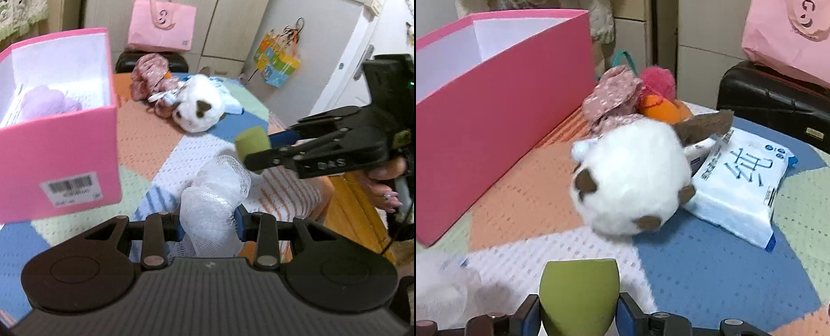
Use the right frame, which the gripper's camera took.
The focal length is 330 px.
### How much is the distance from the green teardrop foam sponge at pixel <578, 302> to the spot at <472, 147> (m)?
0.18 metres

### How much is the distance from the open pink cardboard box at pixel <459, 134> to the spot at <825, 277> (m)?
0.30 metres

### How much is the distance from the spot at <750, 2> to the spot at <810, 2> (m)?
0.20 metres

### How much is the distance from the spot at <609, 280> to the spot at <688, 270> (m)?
0.10 metres

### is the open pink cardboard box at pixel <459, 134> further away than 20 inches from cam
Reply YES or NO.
NO

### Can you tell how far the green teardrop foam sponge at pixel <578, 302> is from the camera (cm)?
12 centimetres

